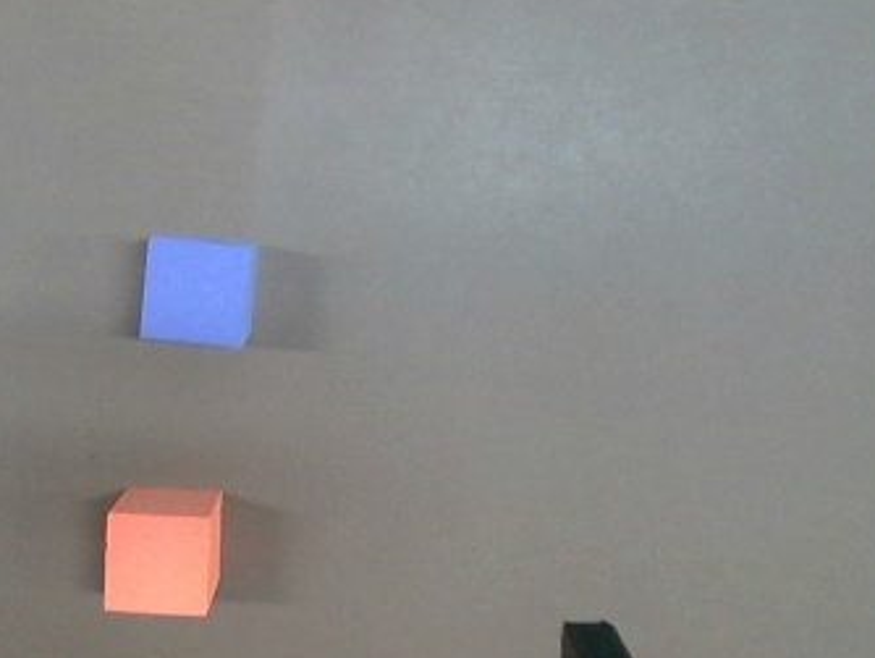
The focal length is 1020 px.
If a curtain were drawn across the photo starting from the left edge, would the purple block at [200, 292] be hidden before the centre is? yes
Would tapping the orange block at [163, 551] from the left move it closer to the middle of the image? yes
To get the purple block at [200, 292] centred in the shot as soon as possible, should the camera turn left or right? left
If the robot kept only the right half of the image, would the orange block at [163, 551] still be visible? no
